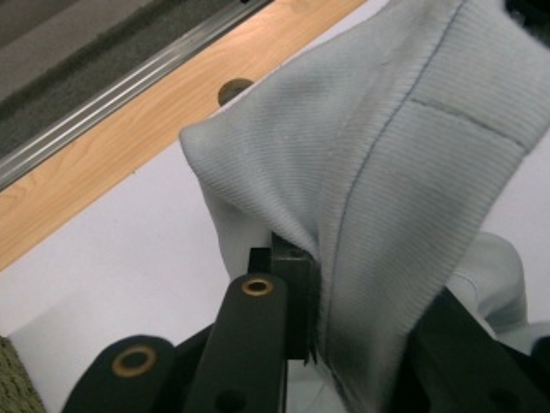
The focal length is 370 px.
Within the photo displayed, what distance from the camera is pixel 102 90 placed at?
115.0 cm

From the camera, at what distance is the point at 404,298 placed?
6.7 cm

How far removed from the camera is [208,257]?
13.54 inches

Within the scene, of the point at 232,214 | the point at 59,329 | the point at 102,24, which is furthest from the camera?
the point at 102,24

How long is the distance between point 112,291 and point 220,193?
0.29 meters

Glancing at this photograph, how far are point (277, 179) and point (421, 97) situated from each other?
0.116 feet

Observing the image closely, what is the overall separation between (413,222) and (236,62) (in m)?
0.43

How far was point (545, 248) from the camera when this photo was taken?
1.069 feet

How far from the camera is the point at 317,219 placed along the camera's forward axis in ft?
0.27

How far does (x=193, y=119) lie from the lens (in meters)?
0.42

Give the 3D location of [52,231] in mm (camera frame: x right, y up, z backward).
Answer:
(-229, -26, -382)

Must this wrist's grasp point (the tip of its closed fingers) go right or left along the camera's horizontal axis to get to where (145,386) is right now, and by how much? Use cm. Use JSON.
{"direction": "left", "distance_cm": 2.9}

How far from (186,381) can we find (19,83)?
1440 mm

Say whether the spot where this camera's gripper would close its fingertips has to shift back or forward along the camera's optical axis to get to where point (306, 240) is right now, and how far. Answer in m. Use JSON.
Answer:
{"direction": "back", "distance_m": 0.028}

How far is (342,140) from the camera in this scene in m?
0.07

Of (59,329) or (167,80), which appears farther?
(167,80)

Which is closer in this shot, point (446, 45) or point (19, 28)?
point (446, 45)

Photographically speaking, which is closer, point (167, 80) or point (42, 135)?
point (167, 80)

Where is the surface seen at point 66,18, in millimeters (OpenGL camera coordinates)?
(-723, 652, -1283)

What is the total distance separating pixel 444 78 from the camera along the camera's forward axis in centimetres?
6.1

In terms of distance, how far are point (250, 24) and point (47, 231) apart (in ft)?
1.11

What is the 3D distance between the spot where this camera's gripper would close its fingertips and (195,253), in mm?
250

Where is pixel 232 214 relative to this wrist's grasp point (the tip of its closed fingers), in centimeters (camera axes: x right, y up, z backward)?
(-2.3, 0.5, -0.7)

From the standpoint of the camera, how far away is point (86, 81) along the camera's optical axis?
1174mm

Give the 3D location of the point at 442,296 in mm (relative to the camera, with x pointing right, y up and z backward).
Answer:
(34, -18, -75)

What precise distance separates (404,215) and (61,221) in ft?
1.32

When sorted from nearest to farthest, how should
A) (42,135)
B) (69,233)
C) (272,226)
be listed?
(272,226) → (69,233) → (42,135)
